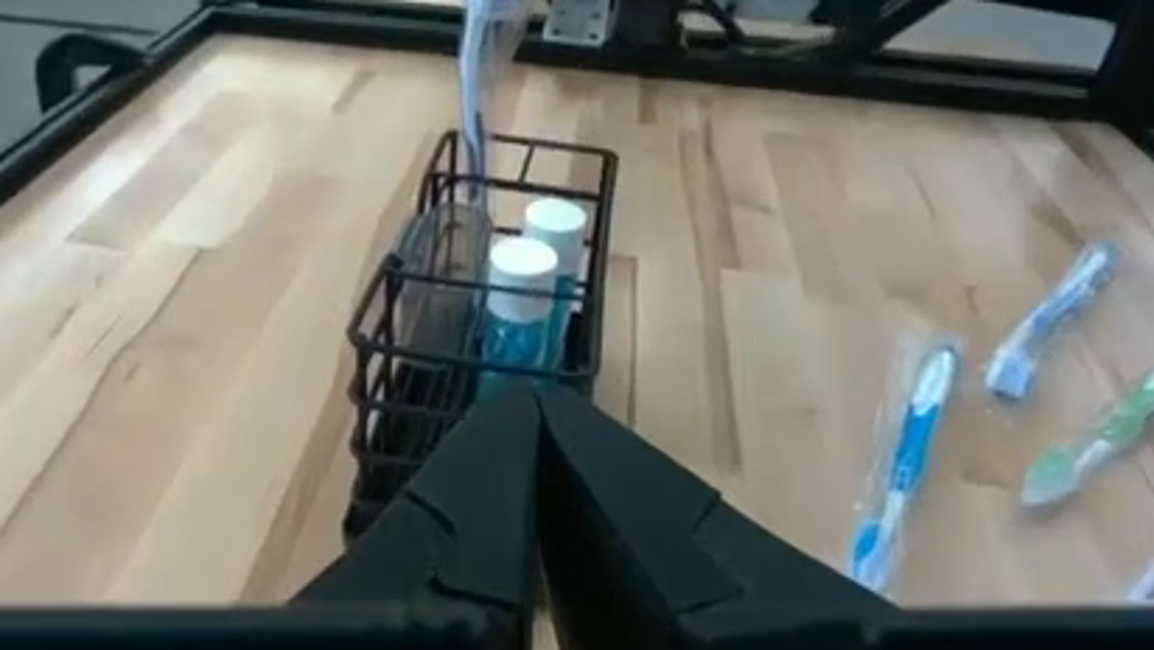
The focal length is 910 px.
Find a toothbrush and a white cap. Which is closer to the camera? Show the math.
Toothbrush: at (880, 530), depth ≈ 35.0 cm
White cap: at (527, 264), depth ≈ 30.4 cm
Comparison: 30.4 < 35.0
Closer to the camera: white cap
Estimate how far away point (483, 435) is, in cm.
8.9
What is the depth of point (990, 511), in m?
0.361
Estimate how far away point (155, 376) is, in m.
0.403
